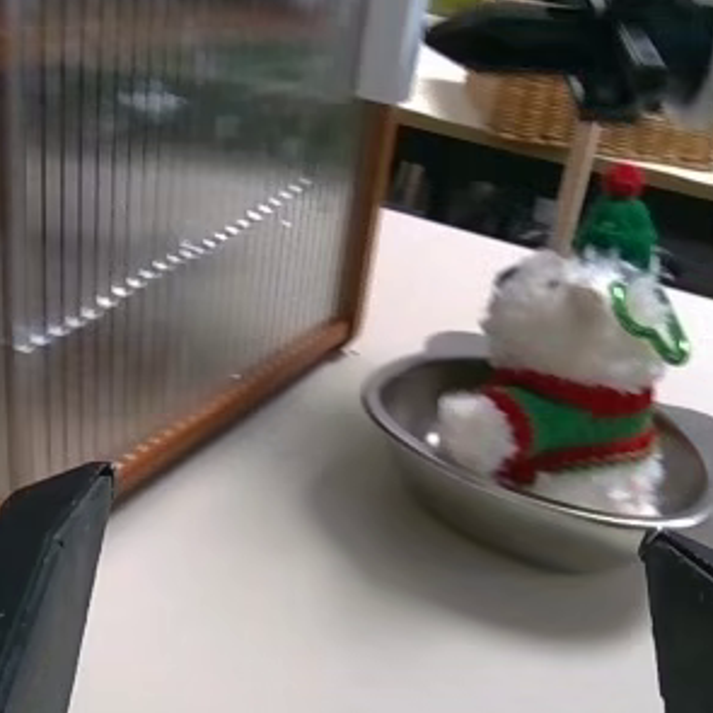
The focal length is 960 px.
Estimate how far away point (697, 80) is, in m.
0.388
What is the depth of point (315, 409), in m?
0.460
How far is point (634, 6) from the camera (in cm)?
38.2
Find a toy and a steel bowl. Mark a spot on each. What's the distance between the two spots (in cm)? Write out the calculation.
Toy: pixel (581, 332), depth ≈ 36.1 cm
Steel bowl: pixel (554, 535), depth ≈ 35.6 cm
Offset in the image plane ≈ 7.7 cm
Depth offset = 36.1 - 35.6 = 0.5 cm
Distance = √(offset in the image plane² + depth offset²) = √(7.7² + 0.5²) = 7.7 cm
